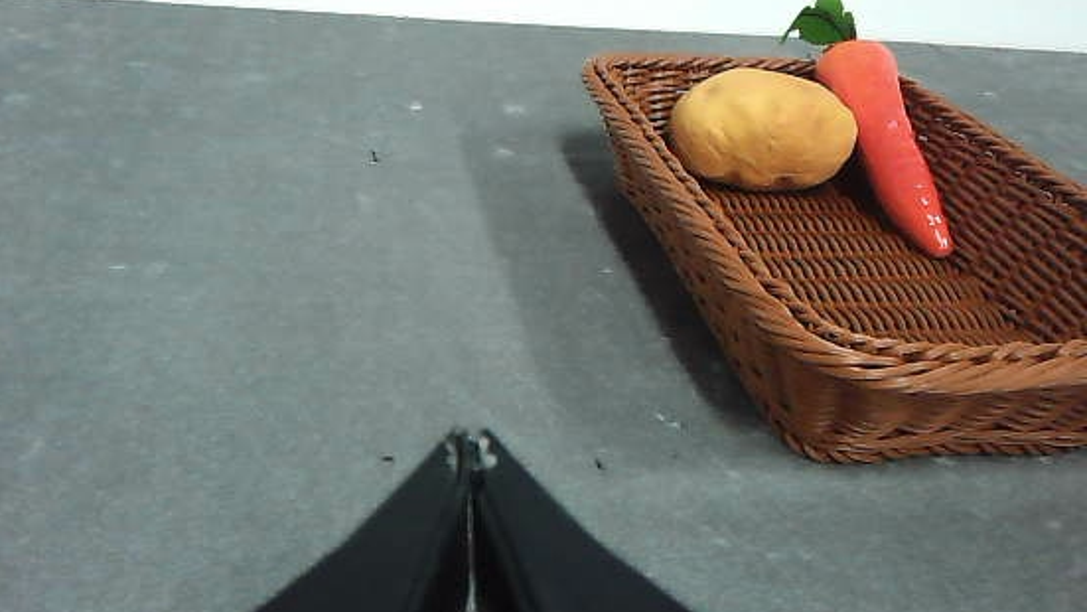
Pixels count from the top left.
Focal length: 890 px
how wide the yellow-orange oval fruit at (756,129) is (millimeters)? Looks like 61 millimeters.
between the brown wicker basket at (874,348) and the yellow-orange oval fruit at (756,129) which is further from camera The yellow-orange oval fruit is further.
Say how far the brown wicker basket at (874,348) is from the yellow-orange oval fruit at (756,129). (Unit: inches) Around 8.2 inches.
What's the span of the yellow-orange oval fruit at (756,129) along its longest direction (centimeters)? around 9.0 centimeters
